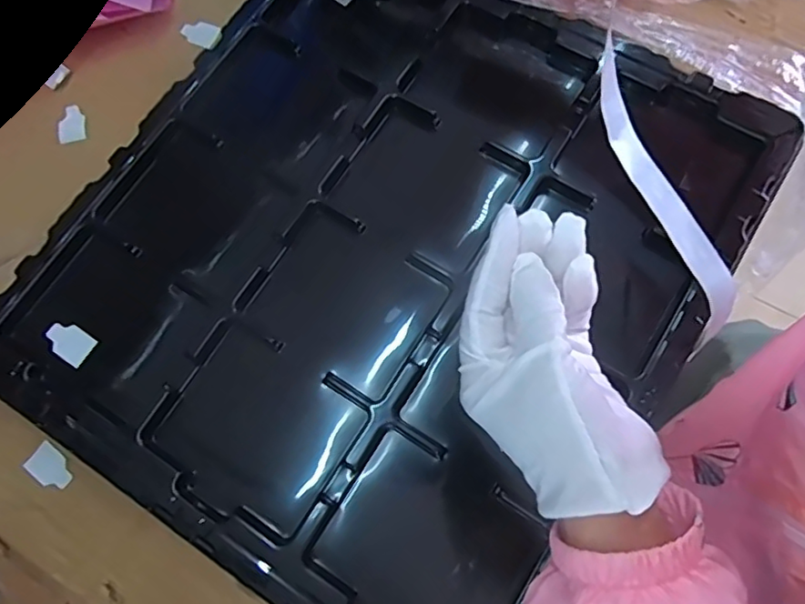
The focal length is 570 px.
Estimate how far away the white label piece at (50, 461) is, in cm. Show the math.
Opposite edges: (32, 453), (68, 484)
Real size ≈ 2.7 cm
Size in the image = √((68 - 32)² + (484 - 453)²) = 48 px
Distance from the camera = focal length × real size / size in the image = 570 × 2.7 / 48 = 32.1 cm
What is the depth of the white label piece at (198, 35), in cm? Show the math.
Opposite edges: (182, 27), (218, 41)
Real size ≈ 2.7 cm
Size in the image = √((218 - 182)² + (41 - 27)²) = 39 px
Distance from the camera = focal length × real size / size in the image = 570 × 2.7 / 39 = 39.5 cm
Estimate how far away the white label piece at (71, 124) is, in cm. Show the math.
Opposite edges: (72, 105), (71, 143)
Real size ≈ 2.6 cm
Size in the image = √((72 - 71)² + (143 - 105)²) = 38 px
Distance from the camera = focal length × real size / size in the image = 570 × 2.6 / 38 = 39.0 cm
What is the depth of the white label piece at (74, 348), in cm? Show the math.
Opposite edges: (49, 327), (87, 356)
Real size ≈ 2.7 cm
Size in the image = √((87 - 49)² + (356 - 327)²) = 48 px
Distance from the camera = focal length × real size / size in the image = 570 × 2.7 / 48 = 32.1 cm
